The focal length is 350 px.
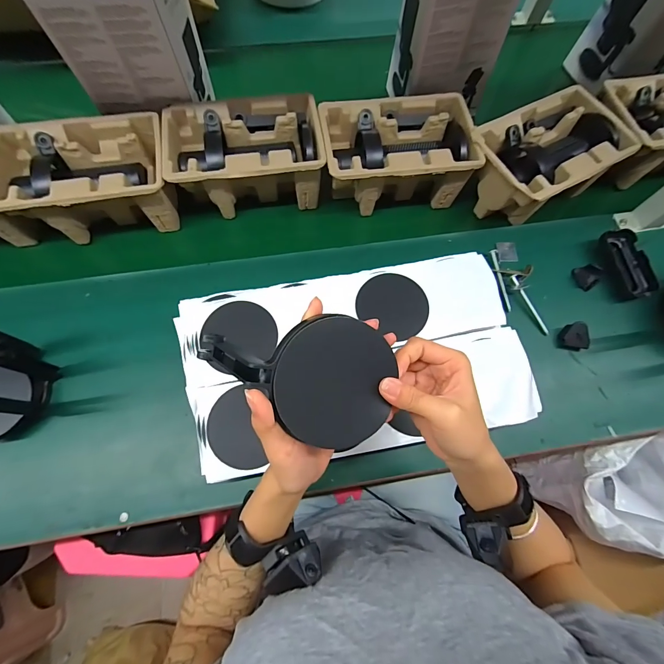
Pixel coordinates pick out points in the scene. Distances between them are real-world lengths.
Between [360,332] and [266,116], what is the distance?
0.44m

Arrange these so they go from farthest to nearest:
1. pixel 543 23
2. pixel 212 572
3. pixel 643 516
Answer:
pixel 543 23
pixel 643 516
pixel 212 572

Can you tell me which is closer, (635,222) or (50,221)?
(50,221)

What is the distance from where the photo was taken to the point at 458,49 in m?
0.54

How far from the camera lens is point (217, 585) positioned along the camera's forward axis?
335 millimetres

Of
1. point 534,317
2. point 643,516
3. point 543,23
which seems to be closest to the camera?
point 534,317

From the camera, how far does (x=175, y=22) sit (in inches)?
18.39

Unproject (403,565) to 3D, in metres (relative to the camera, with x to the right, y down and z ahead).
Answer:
(0.061, 0.199, 0.297)

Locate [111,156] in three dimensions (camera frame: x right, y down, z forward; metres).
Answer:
(-0.325, -0.258, 0.512)

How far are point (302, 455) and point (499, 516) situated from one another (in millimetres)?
196

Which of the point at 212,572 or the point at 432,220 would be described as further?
the point at 432,220

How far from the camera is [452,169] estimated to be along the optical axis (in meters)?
0.49

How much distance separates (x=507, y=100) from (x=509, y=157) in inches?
20.43

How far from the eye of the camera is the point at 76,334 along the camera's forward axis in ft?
1.64

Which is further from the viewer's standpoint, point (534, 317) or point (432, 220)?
point (432, 220)

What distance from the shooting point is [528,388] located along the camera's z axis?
425 mm

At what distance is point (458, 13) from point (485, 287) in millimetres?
390

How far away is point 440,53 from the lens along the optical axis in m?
0.53

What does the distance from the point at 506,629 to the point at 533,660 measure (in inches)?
0.75

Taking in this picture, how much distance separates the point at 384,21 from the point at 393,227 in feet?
1.60

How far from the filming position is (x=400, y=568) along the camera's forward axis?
0.29 metres

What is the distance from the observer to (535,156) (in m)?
0.51

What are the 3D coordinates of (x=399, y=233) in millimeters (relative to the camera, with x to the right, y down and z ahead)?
(123, -178, 626)
